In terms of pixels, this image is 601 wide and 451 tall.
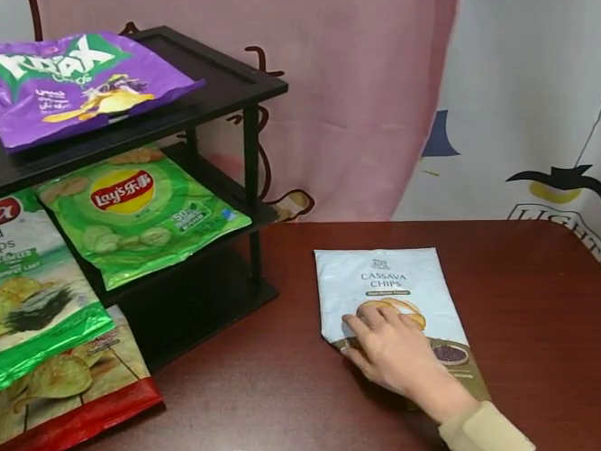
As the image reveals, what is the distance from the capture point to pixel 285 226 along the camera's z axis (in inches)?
31.08

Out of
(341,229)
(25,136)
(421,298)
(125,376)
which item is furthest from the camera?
(341,229)

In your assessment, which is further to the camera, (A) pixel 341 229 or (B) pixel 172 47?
(A) pixel 341 229

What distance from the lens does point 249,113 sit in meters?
0.437

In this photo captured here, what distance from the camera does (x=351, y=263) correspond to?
680mm

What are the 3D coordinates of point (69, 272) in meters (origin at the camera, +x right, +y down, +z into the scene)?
(-0.235, 0.053, 0.409)

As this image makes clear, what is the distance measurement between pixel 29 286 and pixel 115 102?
0.229 metres

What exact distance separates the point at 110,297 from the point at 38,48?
0.926ft

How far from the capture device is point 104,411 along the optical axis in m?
0.466

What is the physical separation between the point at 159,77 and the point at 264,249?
0.427 meters

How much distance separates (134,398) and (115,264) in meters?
0.197

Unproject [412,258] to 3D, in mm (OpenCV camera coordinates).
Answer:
(174, 57, 697)

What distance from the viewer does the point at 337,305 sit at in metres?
0.621

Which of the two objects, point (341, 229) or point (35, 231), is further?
point (341, 229)

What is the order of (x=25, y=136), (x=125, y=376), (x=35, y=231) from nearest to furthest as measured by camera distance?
(x=25, y=136) < (x=35, y=231) < (x=125, y=376)

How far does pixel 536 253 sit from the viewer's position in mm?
761

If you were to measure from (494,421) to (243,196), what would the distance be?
1.199ft

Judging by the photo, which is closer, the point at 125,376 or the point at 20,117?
the point at 20,117

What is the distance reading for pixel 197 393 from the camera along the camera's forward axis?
0.528 meters

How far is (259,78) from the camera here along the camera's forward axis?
15.12 inches

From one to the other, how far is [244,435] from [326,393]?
0.115 metres

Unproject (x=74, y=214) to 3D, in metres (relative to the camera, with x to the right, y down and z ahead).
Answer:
(-0.257, -0.014, 0.457)

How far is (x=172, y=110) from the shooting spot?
335mm
